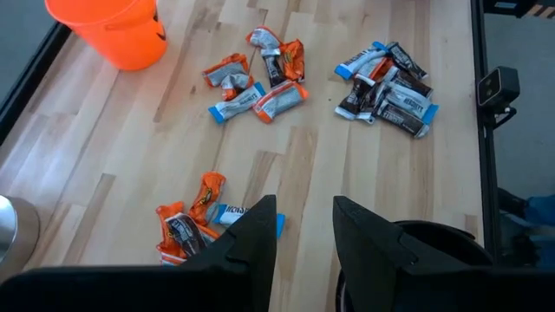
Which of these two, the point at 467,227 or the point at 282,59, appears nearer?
the point at 467,227

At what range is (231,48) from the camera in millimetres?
492

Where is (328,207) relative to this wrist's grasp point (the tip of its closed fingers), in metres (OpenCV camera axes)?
(0.055, 0.047, 0.272)

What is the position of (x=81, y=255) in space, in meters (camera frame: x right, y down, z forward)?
(-0.268, 0.130, 0.374)

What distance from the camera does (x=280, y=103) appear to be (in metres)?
0.43

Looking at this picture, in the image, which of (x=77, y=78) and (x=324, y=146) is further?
(x=77, y=78)

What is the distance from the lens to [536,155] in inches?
48.51

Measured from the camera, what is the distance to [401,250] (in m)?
0.06

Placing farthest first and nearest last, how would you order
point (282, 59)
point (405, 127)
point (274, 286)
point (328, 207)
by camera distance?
point (282, 59)
point (405, 127)
point (328, 207)
point (274, 286)

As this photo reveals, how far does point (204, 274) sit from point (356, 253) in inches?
2.24

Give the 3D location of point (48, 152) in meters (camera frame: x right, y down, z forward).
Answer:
(-0.362, -0.009, 0.434)

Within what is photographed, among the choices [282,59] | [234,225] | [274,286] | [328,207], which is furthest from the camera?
[282,59]

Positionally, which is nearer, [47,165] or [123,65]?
[47,165]

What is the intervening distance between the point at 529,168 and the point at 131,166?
1.53 metres

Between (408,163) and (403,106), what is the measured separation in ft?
0.29

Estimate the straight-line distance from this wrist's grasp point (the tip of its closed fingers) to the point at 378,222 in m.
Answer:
0.03

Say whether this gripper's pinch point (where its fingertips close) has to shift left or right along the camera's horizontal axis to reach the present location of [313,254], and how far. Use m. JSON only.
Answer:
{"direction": "right", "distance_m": 0.033}

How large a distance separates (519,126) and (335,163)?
1.36 meters

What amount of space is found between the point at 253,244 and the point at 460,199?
0.40 m

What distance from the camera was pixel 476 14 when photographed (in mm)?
492

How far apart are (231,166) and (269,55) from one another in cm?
19.5

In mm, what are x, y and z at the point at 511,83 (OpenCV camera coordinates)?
(312, -101, 374)

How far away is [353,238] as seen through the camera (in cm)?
8.3

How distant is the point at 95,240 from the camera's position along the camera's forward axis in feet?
1.25

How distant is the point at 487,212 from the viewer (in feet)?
1.20

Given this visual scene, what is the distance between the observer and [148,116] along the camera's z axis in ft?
1.47

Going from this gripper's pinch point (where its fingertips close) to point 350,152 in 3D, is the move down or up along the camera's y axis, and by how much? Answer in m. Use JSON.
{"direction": "up", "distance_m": 0.027}
